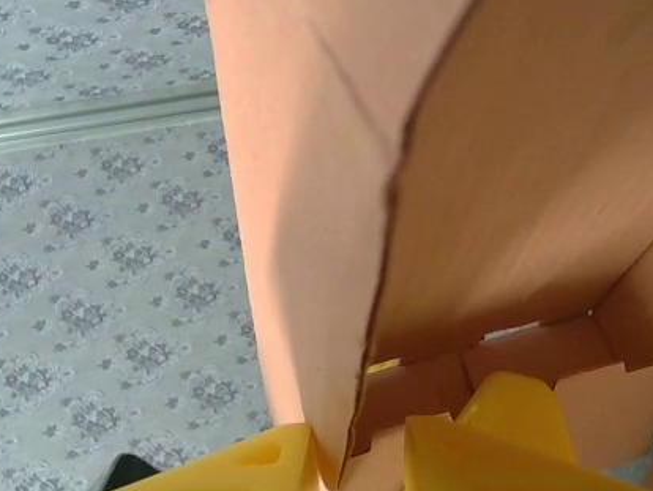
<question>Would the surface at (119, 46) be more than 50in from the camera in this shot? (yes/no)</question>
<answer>No.</answer>
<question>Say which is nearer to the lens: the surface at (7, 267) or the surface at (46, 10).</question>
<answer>It's the surface at (46, 10).</answer>
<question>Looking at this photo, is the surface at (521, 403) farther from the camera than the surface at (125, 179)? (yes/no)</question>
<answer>No.</answer>
